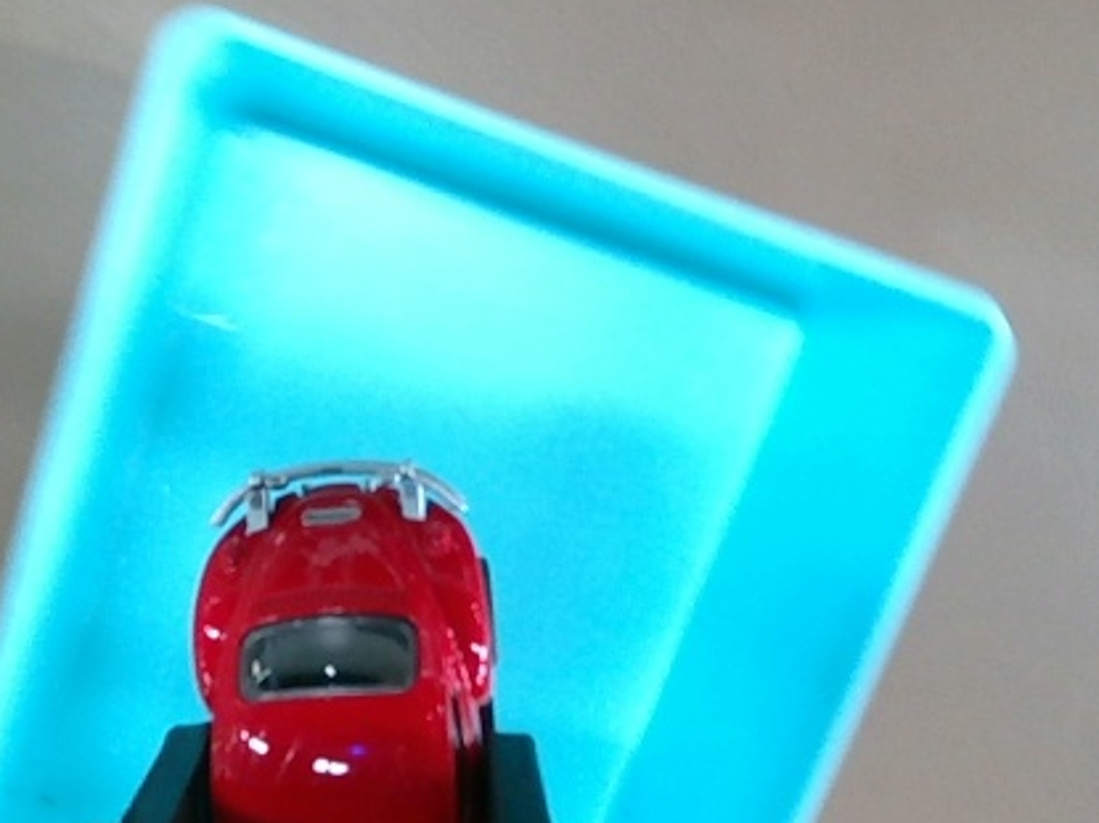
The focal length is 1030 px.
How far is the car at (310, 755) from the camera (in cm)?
14.3
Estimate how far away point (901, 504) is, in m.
0.300
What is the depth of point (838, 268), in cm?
29.8
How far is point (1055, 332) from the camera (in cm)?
39.4
